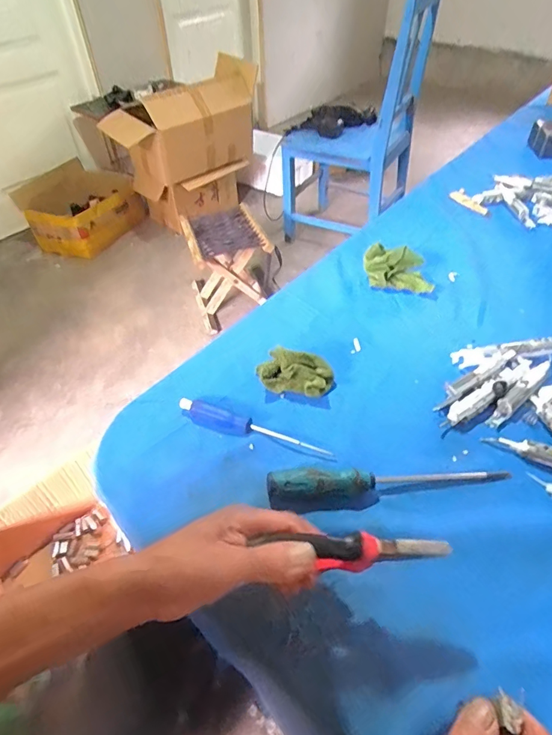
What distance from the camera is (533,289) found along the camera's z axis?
679 mm

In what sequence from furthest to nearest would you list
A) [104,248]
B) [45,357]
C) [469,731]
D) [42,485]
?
1. [104,248]
2. [45,357]
3. [42,485]
4. [469,731]

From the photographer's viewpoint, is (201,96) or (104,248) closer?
(201,96)

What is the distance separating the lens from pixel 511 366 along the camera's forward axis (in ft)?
1.763

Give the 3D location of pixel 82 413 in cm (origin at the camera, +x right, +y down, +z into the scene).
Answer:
(-59.6, 14.1, 133.6)

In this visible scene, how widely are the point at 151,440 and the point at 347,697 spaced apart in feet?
1.027

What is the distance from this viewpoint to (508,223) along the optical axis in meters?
0.806

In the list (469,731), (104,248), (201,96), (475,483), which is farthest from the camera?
(104,248)

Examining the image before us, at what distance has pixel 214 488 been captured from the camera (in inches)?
18.08

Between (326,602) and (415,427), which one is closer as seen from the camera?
(326,602)

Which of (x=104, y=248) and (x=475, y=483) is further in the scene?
(x=104, y=248)

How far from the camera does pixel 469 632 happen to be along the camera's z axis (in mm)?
363

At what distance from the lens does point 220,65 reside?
5.973ft

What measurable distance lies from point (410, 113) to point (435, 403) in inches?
62.71

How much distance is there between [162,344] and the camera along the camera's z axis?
159.0 cm

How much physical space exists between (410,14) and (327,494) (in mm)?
1510

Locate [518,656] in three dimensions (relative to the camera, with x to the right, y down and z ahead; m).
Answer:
(0.193, 0.231, 0.347)

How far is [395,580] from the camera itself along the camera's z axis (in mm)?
392

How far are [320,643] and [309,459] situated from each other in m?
0.171

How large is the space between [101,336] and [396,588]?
145.5 cm

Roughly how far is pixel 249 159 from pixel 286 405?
6.167ft

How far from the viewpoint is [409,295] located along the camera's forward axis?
2.191 ft

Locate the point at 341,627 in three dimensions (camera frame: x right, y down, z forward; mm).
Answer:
(55, 219, 366)
